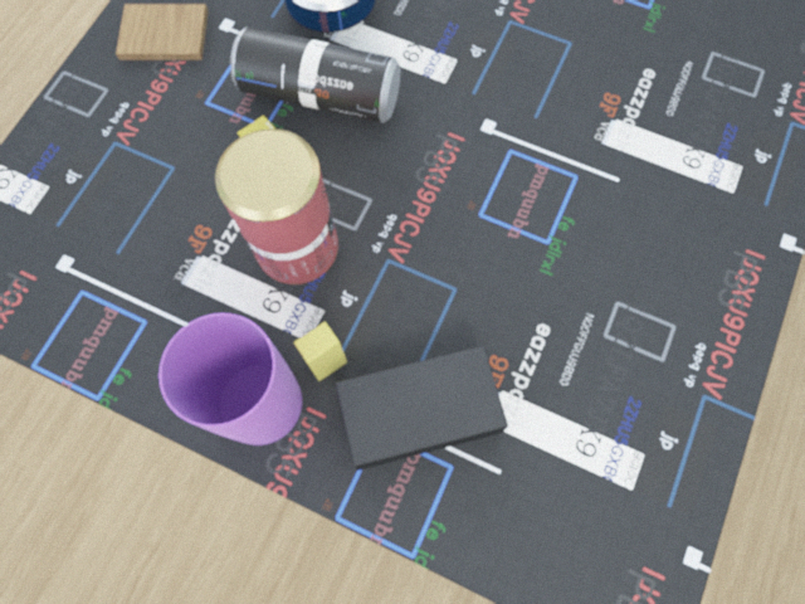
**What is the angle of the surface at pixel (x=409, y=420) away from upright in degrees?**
90

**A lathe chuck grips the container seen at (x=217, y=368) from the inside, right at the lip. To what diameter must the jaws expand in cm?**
6

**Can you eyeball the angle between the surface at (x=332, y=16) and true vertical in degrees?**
0

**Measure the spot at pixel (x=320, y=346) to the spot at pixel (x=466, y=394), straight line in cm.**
10

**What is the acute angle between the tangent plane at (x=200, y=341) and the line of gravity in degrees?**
1

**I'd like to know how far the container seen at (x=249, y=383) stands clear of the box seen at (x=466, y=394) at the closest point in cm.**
3

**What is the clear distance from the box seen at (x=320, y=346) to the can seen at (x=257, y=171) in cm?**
5

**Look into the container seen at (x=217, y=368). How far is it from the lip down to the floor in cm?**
11

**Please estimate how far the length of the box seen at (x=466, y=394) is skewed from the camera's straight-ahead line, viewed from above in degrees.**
78

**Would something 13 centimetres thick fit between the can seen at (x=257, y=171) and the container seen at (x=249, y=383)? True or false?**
False.

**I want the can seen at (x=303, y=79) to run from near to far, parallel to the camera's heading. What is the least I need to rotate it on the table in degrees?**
73

